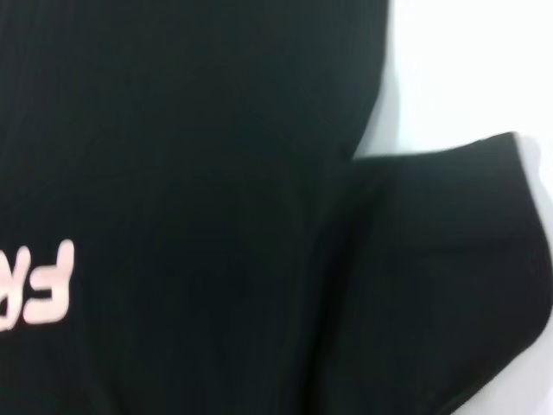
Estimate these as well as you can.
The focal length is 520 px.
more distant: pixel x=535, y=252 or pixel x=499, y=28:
Pixel x=499, y=28
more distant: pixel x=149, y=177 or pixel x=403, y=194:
Pixel x=149, y=177
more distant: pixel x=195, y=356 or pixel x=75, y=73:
Pixel x=75, y=73
